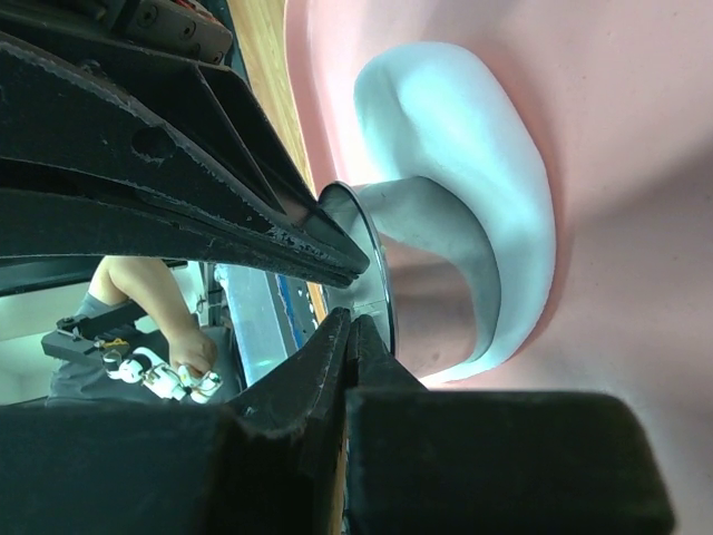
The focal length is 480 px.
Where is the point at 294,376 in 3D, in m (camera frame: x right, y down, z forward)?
(-0.012, 0.021, 0.095)

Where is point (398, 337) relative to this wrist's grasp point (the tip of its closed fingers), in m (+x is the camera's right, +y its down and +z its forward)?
(0.013, 0.002, -0.021)

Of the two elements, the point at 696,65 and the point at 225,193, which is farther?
the point at 225,193

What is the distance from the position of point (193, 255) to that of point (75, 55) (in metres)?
0.053

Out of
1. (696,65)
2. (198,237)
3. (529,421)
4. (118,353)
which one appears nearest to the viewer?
(529,421)

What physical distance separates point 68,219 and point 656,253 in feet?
0.409

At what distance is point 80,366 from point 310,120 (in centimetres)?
97.7

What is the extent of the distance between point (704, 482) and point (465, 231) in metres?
0.078

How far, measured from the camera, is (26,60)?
3.14 inches

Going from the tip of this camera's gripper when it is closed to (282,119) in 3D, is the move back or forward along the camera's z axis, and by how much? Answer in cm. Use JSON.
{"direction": "forward", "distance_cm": 19.2}

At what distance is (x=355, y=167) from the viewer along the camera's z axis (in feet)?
0.747

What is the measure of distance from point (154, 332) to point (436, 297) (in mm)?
1060

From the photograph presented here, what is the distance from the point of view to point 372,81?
0.473ft

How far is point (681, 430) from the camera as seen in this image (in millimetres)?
95

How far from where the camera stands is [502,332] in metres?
0.137

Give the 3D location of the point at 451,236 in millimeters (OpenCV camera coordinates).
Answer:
(27, -9, 134)

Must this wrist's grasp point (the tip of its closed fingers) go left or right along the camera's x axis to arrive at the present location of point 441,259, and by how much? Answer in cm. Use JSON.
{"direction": "right", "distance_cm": 2.5}

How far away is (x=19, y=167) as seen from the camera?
0.315 ft

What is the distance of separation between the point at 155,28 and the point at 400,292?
9.2 centimetres

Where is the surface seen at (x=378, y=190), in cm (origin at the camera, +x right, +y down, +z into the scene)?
(0.7, -2.3, 14.4)

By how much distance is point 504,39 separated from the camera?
121mm

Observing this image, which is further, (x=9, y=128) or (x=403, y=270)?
(x=403, y=270)

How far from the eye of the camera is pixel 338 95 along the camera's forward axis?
23.0 cm

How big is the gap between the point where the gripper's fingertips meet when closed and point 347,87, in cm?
12.2

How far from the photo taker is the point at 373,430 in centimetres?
3.3

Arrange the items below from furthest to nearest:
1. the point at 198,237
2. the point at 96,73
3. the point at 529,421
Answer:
the point at 198,237 → the point at 96,73 → the point at 529,421

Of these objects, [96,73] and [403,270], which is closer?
[96,73]
